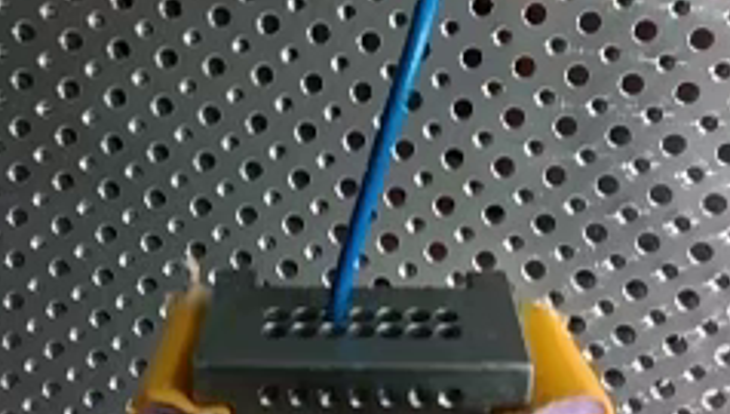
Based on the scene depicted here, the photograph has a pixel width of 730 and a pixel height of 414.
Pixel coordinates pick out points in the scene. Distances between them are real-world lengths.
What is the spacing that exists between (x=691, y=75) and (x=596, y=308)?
9.9cm

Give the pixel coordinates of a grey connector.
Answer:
(363, 338)

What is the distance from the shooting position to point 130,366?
41.2 centimetres

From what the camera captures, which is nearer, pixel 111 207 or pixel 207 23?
pixel 207 23

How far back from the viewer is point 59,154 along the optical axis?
1.268ft

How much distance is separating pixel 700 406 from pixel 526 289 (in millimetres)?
85

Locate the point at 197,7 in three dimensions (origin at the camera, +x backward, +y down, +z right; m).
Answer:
(-0.361, -0.078, -0.066)

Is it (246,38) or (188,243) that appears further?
(188,243)

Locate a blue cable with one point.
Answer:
[403, 90]

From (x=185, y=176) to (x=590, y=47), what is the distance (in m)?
0.170

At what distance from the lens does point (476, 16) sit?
1.140 ft

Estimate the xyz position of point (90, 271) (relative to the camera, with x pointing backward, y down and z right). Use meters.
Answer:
(-0.400, 0.028, -0.119)

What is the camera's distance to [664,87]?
1.132 ft

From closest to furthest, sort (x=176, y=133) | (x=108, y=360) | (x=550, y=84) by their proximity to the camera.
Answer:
1. (x=550, y=84)
2. (x=176, y=133)
3. (x=108, y=360)

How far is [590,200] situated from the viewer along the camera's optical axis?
0.361 meters

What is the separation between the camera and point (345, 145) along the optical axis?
0.369 m

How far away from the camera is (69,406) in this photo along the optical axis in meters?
0.422

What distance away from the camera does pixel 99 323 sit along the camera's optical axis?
410 millimetres

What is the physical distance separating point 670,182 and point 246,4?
17.7 cm
